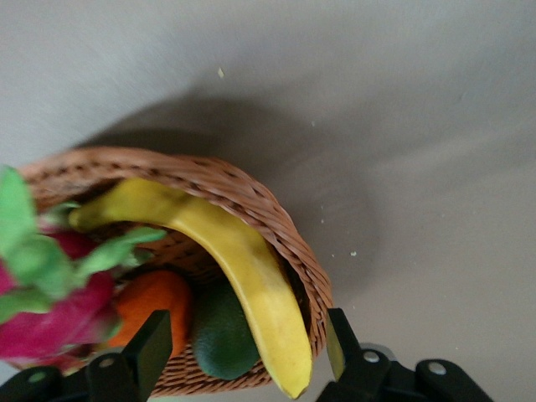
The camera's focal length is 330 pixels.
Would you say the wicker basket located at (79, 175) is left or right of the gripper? left
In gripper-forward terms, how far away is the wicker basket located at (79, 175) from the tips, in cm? 2.9
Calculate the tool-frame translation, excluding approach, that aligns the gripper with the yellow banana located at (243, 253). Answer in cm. 0.5 to the left, then 2.4 up
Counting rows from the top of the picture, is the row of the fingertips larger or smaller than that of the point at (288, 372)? smaller
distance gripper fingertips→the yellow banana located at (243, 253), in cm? 4.6
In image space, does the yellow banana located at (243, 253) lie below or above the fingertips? above
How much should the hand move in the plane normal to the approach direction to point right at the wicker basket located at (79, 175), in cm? 9.8 to the left, then 7.2 up
